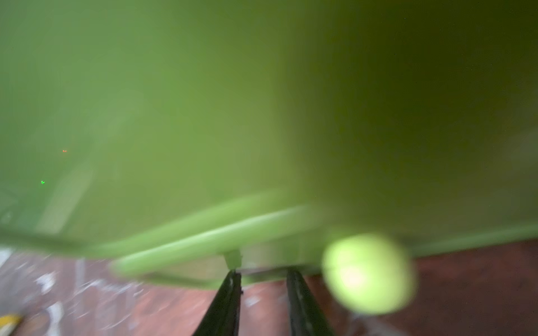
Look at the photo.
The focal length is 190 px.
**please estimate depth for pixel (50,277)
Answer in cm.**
24

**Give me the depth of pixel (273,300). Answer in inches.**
4

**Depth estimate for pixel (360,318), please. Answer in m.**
0.09

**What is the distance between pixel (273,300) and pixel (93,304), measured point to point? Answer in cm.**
19

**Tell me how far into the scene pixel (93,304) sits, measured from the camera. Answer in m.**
0.18

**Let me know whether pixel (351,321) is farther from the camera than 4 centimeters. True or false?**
True.

